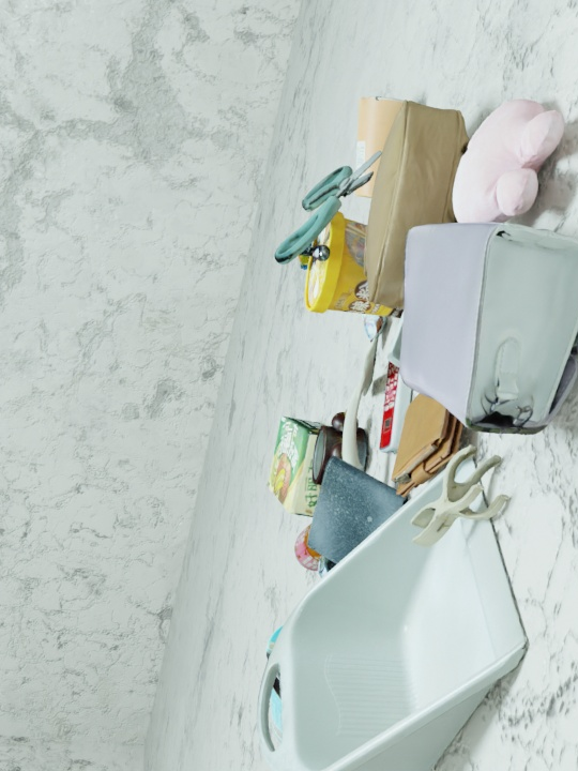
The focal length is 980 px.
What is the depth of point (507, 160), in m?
0.789
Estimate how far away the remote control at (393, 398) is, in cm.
108.9
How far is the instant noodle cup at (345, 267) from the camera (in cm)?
113.6
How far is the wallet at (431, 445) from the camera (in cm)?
91.9
